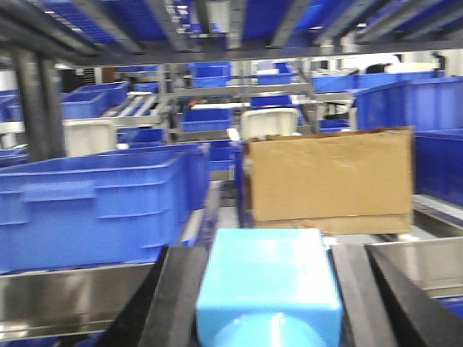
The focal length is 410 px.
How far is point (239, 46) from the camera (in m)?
1.379
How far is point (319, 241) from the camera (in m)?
0.109
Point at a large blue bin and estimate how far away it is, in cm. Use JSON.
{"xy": [446, 102], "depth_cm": 102.5}
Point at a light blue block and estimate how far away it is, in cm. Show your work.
Pixel: (270, 301)
Opposite edges: (197, 302), (340, 302)
Size in pixels = 340 − 197 = 143 px
True size ≈ 3.0 cm
Depth = focal length × true size ÷ size in pixels = 410 × 3.0 ÷ 143 = 8.6 cm
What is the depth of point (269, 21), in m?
1.173
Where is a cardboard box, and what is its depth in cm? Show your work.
Pixel: (343, 183)
Opposite edges: (250, 183), (410, 180)
Size in pixels = √((410 − 250)² + (183 − 180)²) = 160 px
True size ≈ 29.1 cm
Depth = focal length × true size ÷ size in pixels = 410 × 29.1 ÷ 160 = 74.6 cm
